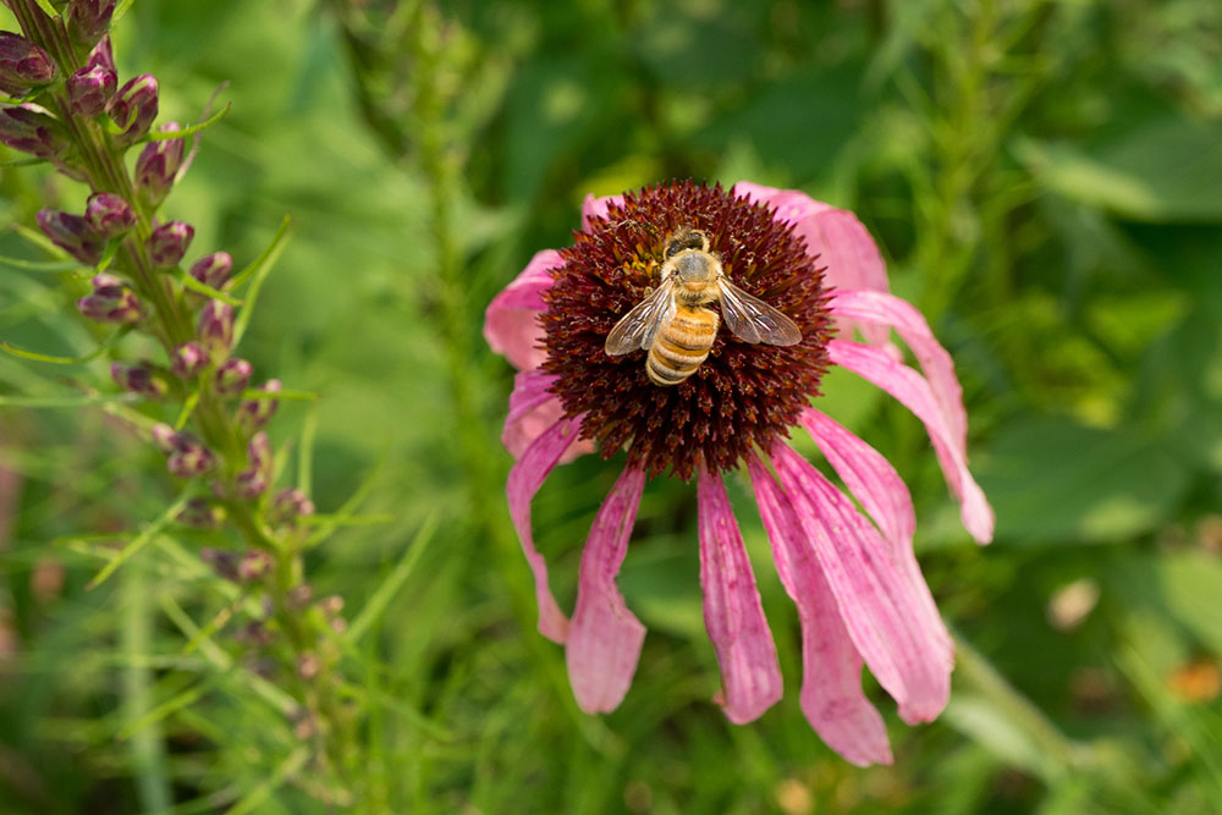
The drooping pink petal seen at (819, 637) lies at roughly 141 millimetres from the camera.
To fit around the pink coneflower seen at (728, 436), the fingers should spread 43 millimetres.
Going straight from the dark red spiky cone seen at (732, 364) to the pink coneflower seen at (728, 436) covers 7 millimetres.
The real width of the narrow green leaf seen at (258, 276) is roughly 2 millimetres.
